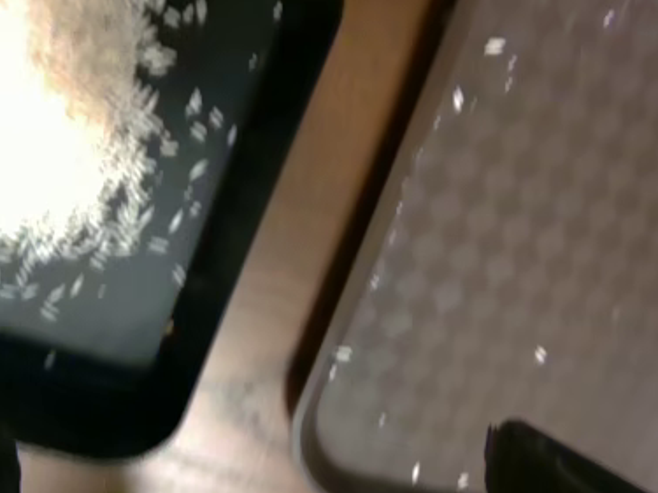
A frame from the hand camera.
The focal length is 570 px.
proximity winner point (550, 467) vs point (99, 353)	Point (550, 467).
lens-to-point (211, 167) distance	207 mm.
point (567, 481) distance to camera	80 mm.
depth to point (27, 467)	223 mm.
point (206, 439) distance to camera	243 mm.
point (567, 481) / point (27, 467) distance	222 mm.
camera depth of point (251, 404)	245 mm.
